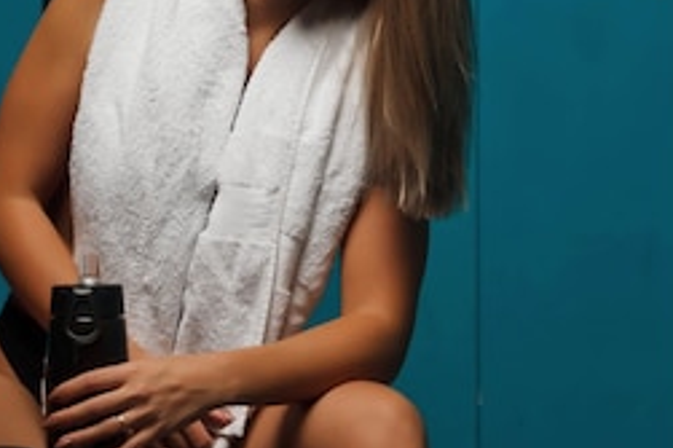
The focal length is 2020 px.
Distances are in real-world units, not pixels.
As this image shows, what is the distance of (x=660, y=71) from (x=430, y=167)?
4.19 ft

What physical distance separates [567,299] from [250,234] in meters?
1.25

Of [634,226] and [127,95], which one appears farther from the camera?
[634,226]

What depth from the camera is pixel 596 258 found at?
9.94 ft

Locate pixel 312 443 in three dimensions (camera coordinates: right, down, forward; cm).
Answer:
(-2, 18, 165)

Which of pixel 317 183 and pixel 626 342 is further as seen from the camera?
pixel 626 342

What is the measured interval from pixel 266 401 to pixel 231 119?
318 millimetres

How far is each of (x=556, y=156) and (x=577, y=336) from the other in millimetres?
273

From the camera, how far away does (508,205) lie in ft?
9.97

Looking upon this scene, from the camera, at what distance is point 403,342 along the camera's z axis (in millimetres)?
1840

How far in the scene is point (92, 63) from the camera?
189cm

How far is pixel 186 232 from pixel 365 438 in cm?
36

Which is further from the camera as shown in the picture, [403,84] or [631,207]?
[631,207]

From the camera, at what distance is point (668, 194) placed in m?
3.03

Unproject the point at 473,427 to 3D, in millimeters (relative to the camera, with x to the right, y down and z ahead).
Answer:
(206, 306, 3038)

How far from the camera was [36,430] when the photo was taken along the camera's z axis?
5.80ft

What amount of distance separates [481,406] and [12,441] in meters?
1.40

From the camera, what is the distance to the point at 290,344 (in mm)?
1727

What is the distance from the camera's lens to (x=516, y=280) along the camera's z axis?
9.96ft

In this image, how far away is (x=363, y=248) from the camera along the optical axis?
1.86 m

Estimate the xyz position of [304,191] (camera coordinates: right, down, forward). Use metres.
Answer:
(-0.03, -0.03, 1.86)
